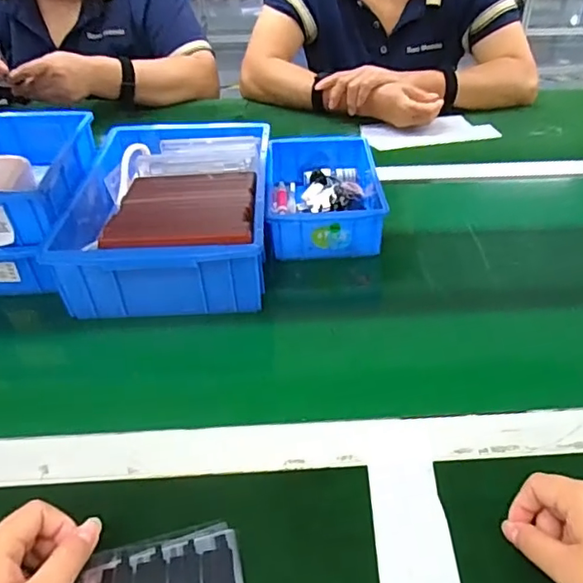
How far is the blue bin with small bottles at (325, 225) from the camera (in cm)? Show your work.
Endpoints: (266, 204), (388, 204)
True span ≈ 15.4 cm
Apparent span = 388 − 266 = 122 px
Focal length ≈ 540 px
Depth = focal length × true span ÷ apparent span = 540 × 15.4 ÷ 122 = 68.2 cm
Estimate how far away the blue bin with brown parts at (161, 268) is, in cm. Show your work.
Endpoints: (43, 248), (264, 246)
True span ≈ 25.7 cm
Apparent span = √((264 − 43)² + (248 − 246)²) = 221 px
Depth = focal length × true span ÷ apparent span = 540 × 25.7 ÷ 221 = 62.8 cm
